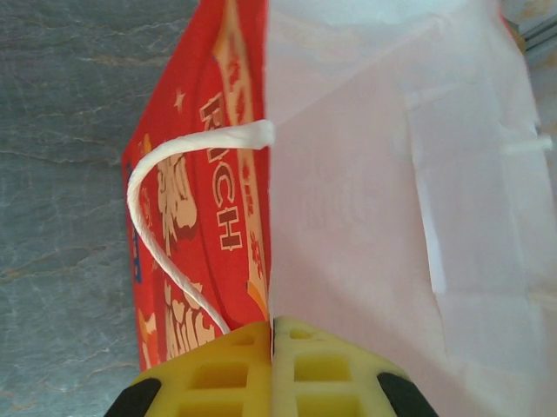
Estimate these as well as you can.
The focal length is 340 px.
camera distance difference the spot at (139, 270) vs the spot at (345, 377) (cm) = 19.9
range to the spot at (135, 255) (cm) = 28.3
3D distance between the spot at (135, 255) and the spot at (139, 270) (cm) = 1.9
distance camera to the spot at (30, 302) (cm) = 27.3
